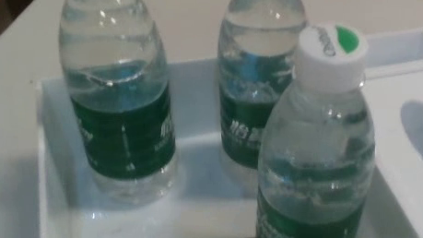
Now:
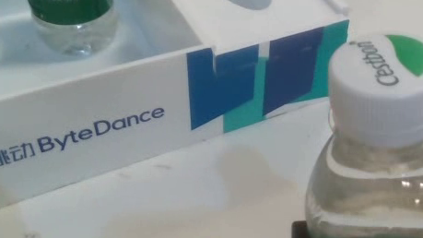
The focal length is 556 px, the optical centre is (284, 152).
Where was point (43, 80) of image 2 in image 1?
[227, 220]
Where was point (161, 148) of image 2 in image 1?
out of view
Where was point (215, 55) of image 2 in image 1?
out of view
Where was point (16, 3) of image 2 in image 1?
[203, 126]
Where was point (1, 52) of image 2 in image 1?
[186, 180]
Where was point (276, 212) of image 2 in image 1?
out of view
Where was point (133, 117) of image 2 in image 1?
out of view
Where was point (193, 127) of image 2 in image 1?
out of view
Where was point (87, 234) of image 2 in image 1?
out of view
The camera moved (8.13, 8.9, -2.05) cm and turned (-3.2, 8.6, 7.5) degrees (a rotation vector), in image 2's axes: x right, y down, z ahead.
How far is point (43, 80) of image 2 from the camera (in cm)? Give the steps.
Match in image 1: (227, 220)
Lens distortion: small
With the camera's turn undone = (227, 220) rotated by (3.2, -8.6, -7.5) degrees = (149, 203)
Parallax in y = 203 - 80 = 123 px
Pixels from centre = 203 - 152 = 51 px
Depth = (focal length × move down - pixels from centre × move ahead) / parallax = (556 × 8.9 - 51 × (-2.05)) / 123 = (4948.4 - (-104.55)) / 123 = 5052.95 / 123 = 41.1 cm
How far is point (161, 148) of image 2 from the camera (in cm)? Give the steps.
Match in image 1: out of view, so can't triangulate
Estimated depth ≈ 37.5 cm
